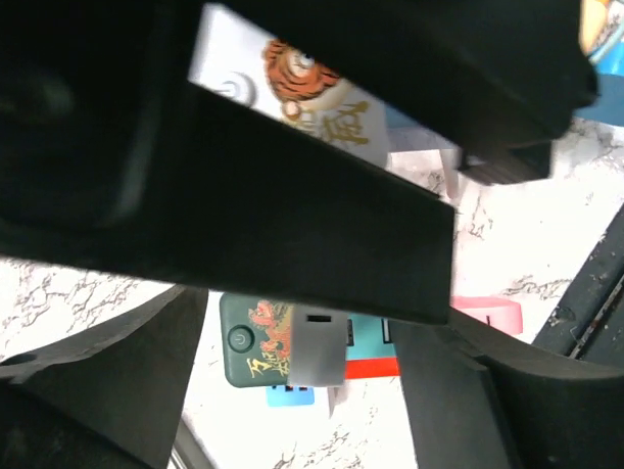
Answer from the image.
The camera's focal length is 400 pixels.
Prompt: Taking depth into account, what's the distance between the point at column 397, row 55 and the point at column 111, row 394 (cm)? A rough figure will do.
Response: 8 cm

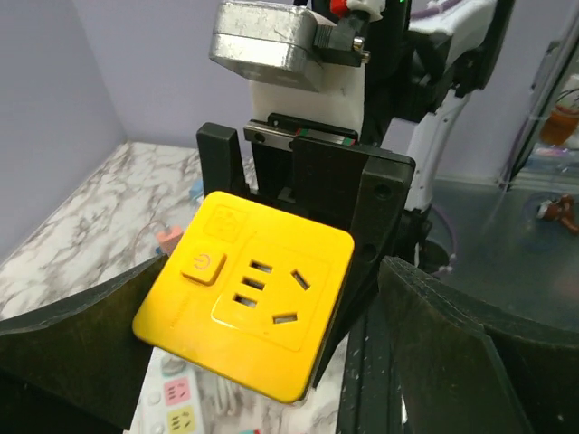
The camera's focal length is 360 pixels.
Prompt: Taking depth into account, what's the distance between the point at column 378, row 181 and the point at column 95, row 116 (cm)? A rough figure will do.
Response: 98 cm

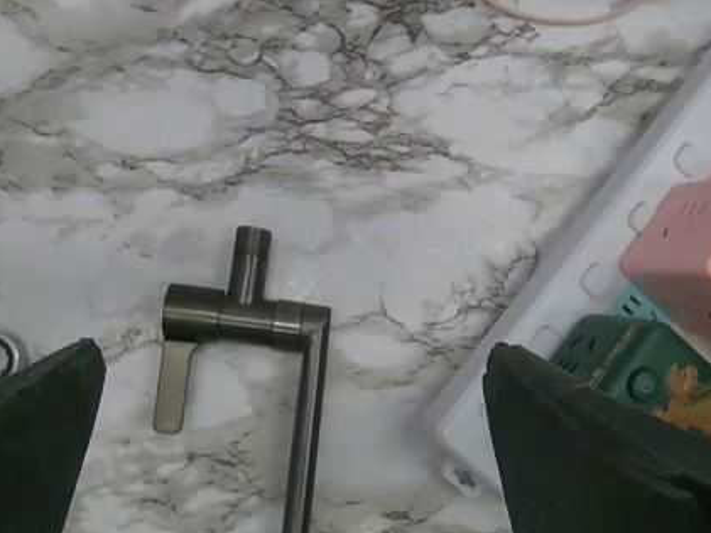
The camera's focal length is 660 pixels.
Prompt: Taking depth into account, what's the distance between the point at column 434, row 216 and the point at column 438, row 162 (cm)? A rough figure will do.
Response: 3 cm

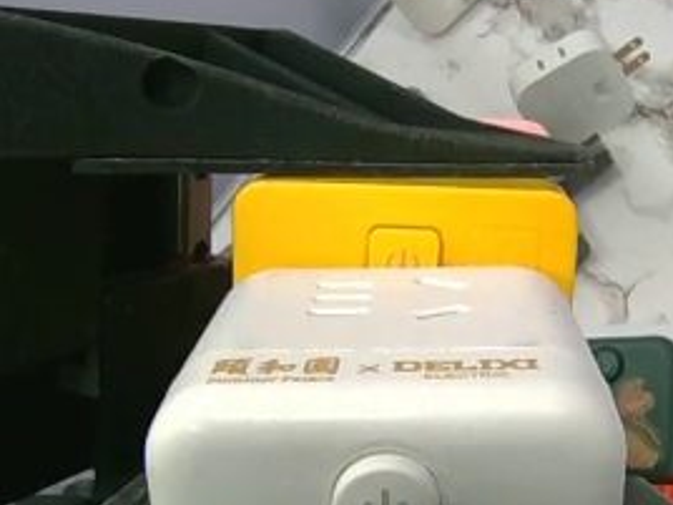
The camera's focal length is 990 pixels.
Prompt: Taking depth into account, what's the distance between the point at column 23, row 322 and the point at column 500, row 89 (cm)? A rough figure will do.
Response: 48 cm

